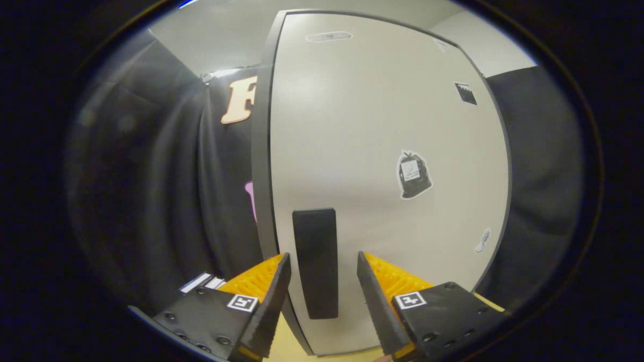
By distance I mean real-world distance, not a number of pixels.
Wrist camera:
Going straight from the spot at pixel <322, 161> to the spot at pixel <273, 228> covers 3.0 inches.
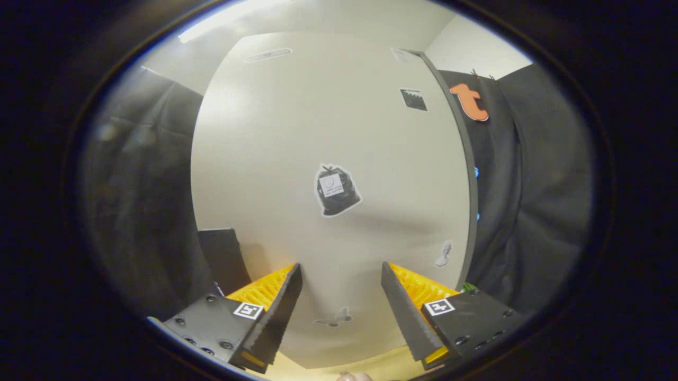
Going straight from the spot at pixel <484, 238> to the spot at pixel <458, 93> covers 31.2 inches.
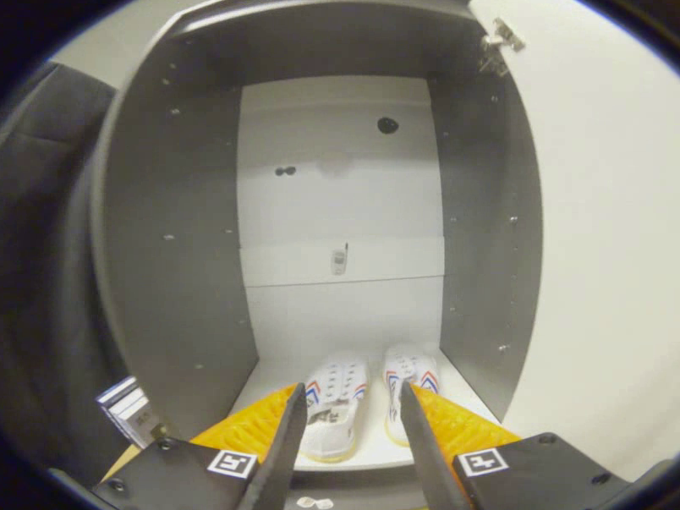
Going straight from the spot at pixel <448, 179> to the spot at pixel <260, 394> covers 18.5 inches.
